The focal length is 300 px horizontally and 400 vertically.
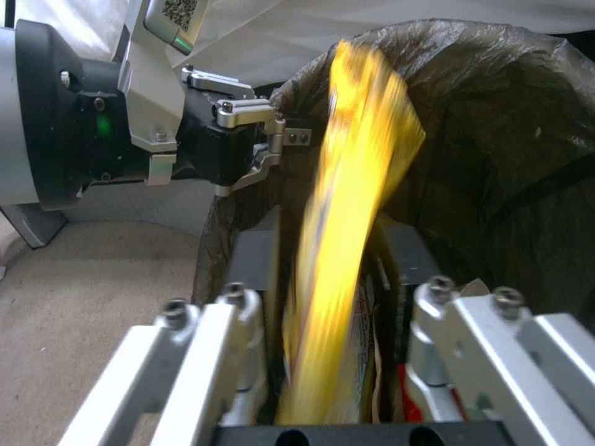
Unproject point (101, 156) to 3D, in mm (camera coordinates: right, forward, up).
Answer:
(-117, 180, 31)

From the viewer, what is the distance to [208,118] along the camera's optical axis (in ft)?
0.674

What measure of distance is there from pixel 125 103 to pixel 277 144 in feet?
0.335

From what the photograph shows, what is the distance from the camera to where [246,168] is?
221mm

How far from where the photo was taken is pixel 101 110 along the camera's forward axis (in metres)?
0.171

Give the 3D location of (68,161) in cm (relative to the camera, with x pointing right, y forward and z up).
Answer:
(-12.6, 16.4, 2.6)

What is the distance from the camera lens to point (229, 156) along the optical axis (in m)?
0.204

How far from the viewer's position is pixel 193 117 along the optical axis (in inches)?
8.02

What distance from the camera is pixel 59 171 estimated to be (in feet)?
0.532

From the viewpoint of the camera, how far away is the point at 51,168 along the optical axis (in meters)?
0.160

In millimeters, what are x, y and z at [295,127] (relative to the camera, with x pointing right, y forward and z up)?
(-1, 240, 58)

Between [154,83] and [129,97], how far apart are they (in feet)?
0.054

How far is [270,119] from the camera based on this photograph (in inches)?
8.68

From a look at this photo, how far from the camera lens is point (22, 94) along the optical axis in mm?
145

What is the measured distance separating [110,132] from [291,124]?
124 millimetres

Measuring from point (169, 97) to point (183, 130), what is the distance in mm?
22
